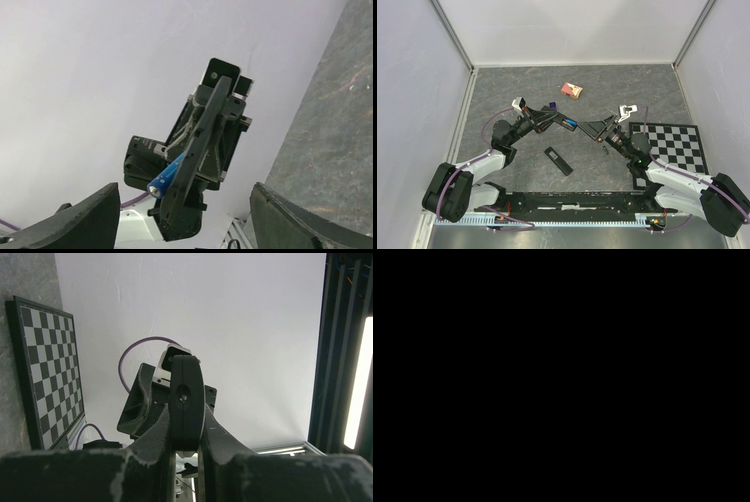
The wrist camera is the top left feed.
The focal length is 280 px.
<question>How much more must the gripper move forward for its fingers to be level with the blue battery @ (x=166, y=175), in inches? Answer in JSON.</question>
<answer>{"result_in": 0.5}</answer>
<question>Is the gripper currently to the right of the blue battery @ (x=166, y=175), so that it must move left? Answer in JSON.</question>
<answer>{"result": true}</answer>
